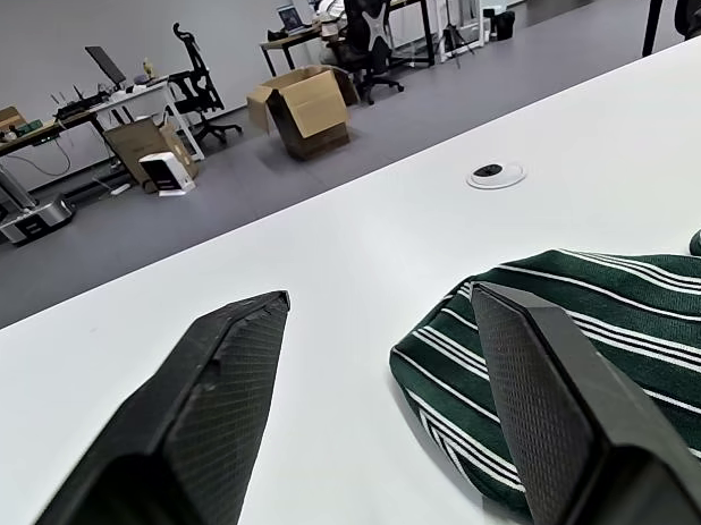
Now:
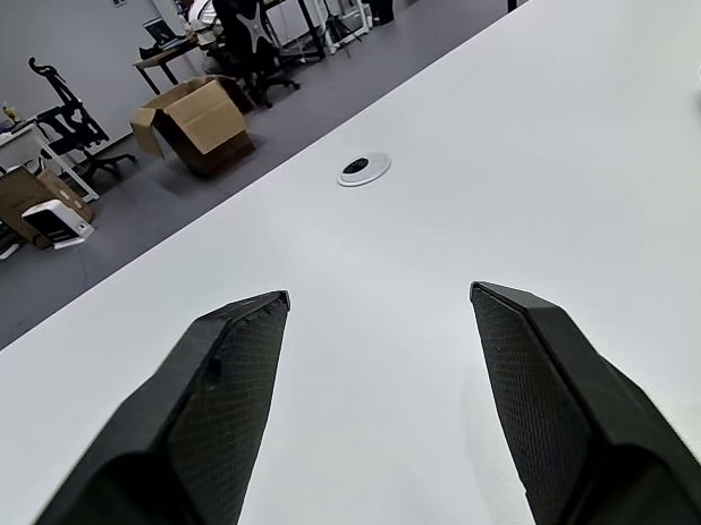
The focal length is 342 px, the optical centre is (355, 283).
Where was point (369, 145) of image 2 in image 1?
[502, 153]
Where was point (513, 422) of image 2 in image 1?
on the gripper
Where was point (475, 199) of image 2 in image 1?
[624, 225]
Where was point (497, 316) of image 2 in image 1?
on the gripper
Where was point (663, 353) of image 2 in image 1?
out of view
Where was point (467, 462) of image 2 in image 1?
hidden
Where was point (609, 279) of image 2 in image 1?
out of view
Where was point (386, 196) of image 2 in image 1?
[519, 205]
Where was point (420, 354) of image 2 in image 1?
hidden
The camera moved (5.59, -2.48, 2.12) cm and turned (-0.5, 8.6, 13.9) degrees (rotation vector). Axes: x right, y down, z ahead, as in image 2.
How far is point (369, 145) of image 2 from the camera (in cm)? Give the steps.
Match in image 1: (502, 153)
Lens distortion: small
With the camera's turn undone = (502, 153) rotated by (0.5, -8.6, -13.9) degrees = (412, 131)
Shift in x = 412 - 369 = 43 px
Pixels from centre = 412 - 355 = 57 px
Depth = (focal length × move right - pixels from centre × move ahead) / shift = (342 × 5.59 - 57 × 2.12) / 43 = (1911.78 - 120.84) / 43 = 1790.94 / 43 = 41.6 cm
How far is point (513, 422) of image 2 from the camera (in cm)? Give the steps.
Match in image 1: it moves with the camera, so can't triangulate
Depth by eye ≈ 7.6 cm
